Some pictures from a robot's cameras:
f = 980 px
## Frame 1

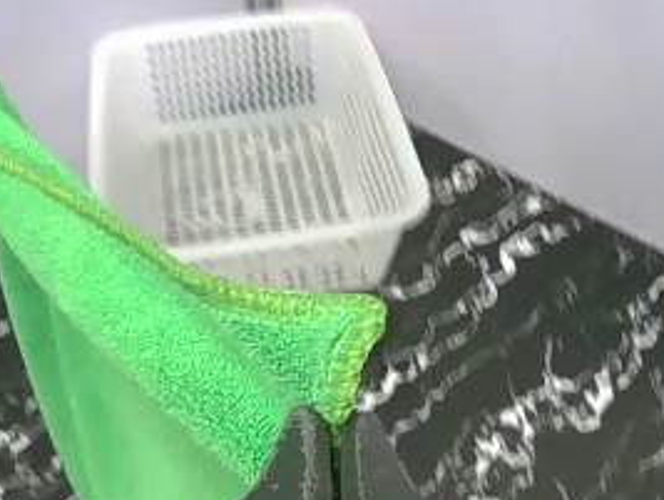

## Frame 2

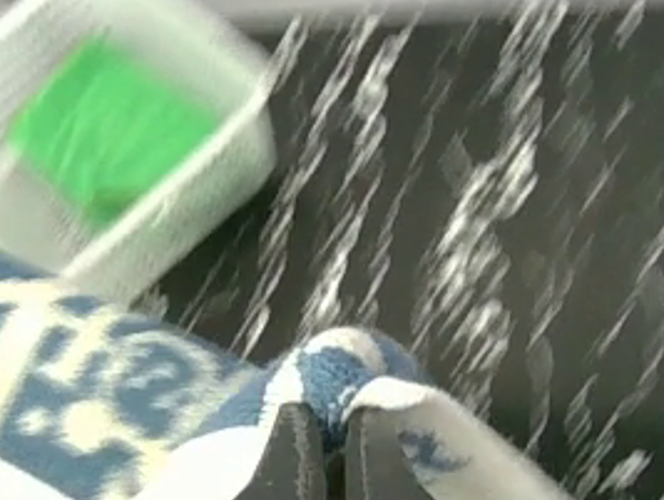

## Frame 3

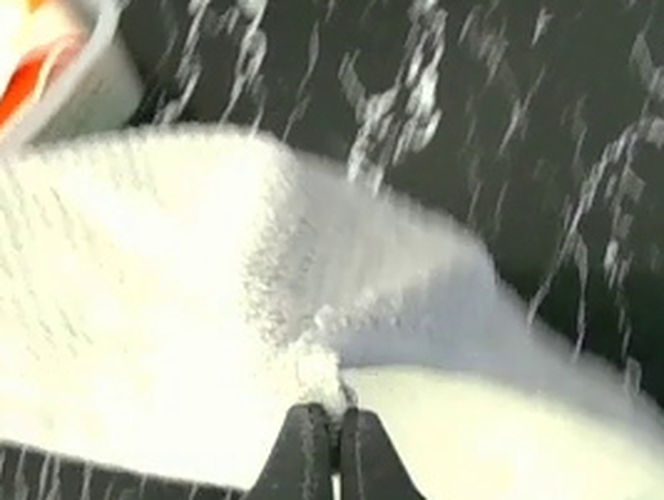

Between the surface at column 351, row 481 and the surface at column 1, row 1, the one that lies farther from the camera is the surface at column 1, row 1.
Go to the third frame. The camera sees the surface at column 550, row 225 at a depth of 57.8 cm.
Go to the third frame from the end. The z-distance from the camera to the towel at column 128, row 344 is 18.6 cm.
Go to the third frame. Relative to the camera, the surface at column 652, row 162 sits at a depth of 56.8 cm.
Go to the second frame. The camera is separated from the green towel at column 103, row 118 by 94.3 cm.
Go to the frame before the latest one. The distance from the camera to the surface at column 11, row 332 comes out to 22.6 cm.
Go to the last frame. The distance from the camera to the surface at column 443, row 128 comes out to 62.8 cm.
